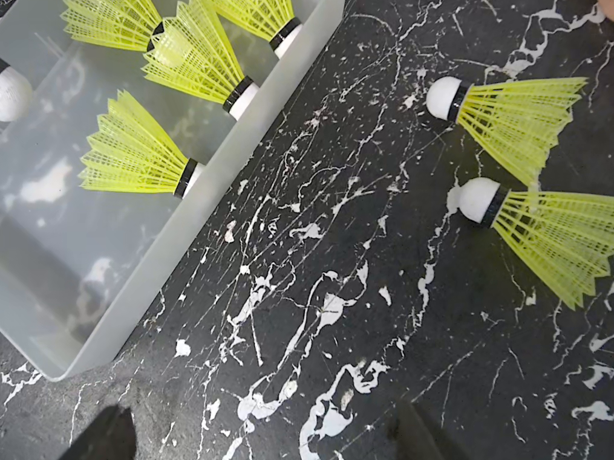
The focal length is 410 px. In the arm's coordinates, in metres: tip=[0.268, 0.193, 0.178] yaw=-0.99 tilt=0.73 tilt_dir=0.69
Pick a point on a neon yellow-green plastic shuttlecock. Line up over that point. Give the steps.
Neon yellow-green plastic shuttlecock: pixel (112, 16)
Going straight down, the gripper lands at: (290, 353)
Error right in the image ≈ -0.113 m
Error up in the image ≈ 0.199 m
Image right, in the arm's axes = (cos(yaw), sin(yaw)) = (cos(-0.99), sin(-0.99)) = (0.549, -0.836)
Image up, in the arm's axes = (-sin(yaw), cos(yaw)) = (0.836, 0.549)
Move = error right × image right + error up × image up = -0.113 × (0.549, -0.836) + 0.199 × (0.836, 0.549) = (0.104, 0.204) m
Goal = tip + move = (0.268, 0.193) + (0.104, 0.204) = (0.372, 0.397) m
Distance to move = √(0.104² + 0.204²) = 0.229 m
Lined up already (within 0.02 m)? 0.229 ≥ 0.02, so no
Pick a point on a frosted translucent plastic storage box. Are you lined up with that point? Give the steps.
Frosted translucent plastic storage box: pixel (60, 258)
Going straight down, the gripper lands at: (290, 353)
Error right in the image ≈ -0.160 m
Error up in the image ≈ 0.056 m
Image right, in the arm's axes = (cos(yaw), sin(yaw)) = (cos(-0.99), sin(-0.99)) = (0.549, -0.836)
Image up, in the arm's axes = (-sin(yaw), cos(yaw)) = (0.836, 0.549)
Move = error right × image right + error up × image up = -0.160 × (0.549, -0.836) + 0.056 × (0.836, 0.549) = (-0.041, 0.165) m
Goal = tip + move = (0.268, 0.193) + (-0.041, 0.165) = (0.227, 0.358) m
Distance to move = √((-0.041)² + 0.165²) = 0.170 m
Lined up (within 0.02 m)? 0.170 ≥ 0.02, so no
